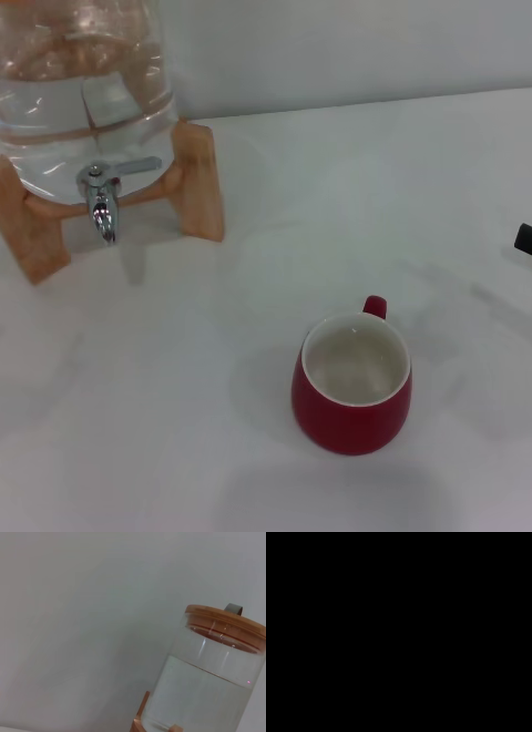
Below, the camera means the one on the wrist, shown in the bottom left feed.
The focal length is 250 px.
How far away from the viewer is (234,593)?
589mm

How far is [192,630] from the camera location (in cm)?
38.8

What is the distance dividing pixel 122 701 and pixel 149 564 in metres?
0.289

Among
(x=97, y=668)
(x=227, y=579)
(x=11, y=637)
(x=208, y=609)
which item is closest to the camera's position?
(x=208, y=609)

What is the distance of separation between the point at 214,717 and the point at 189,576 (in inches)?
11.95

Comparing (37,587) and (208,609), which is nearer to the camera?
(208,609)

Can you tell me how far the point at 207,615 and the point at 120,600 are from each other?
19.1cm

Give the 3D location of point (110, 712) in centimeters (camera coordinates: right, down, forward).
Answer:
(-4.2, 16.6, 53.2)

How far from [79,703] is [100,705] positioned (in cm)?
4.5

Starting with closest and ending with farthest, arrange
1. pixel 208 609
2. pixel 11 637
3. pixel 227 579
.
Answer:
pixel 208 609 → pixel 11 637 → pixel 227 579

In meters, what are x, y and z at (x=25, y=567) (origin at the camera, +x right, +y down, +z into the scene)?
(-0.176, -0.110, 0.431)

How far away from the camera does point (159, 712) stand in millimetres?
396

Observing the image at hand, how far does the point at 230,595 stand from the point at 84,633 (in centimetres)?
34.5

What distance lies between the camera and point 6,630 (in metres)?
0.435

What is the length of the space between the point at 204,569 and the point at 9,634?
0.412 metres

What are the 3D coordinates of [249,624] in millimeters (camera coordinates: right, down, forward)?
(164, -12, 351)

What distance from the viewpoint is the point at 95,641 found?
0.496m

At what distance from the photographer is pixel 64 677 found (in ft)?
1.591

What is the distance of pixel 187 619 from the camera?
0.404 m

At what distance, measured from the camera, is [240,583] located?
590 mm

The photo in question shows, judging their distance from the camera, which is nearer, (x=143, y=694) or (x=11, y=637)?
(x=11, y=637)

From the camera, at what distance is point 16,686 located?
45.4cm

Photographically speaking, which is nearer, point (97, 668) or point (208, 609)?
point (208, 609)
